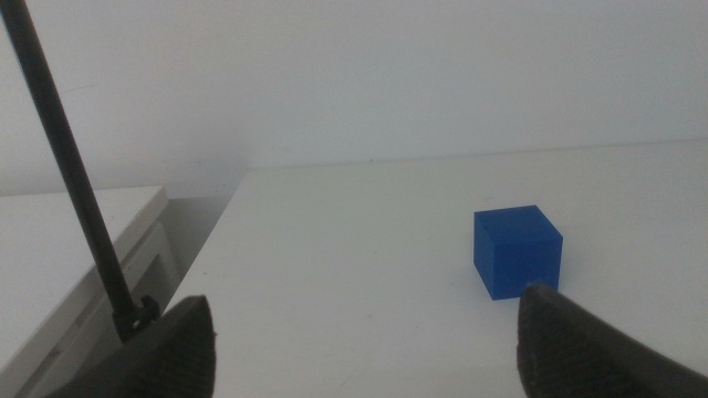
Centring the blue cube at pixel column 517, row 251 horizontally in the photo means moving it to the left.
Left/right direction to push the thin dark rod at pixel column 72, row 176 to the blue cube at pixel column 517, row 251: right.
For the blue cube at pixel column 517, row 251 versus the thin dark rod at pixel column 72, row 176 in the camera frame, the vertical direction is down.
